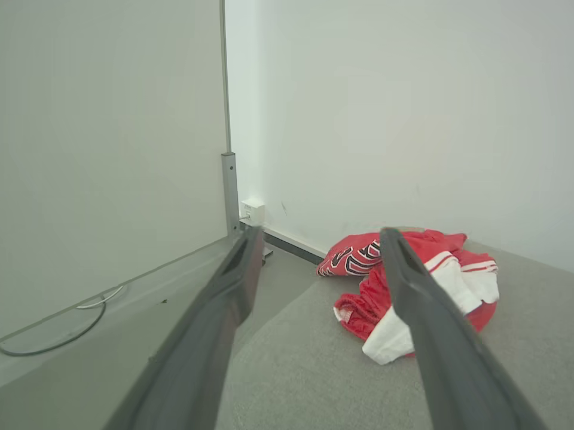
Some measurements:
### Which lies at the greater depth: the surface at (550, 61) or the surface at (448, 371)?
surface at (550, 61)

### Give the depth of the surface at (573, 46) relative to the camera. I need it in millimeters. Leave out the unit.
479

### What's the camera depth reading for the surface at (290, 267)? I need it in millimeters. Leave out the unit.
998

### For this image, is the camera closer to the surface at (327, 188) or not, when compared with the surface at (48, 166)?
No.

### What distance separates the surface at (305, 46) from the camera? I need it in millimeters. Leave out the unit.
838

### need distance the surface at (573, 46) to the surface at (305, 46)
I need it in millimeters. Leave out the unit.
621

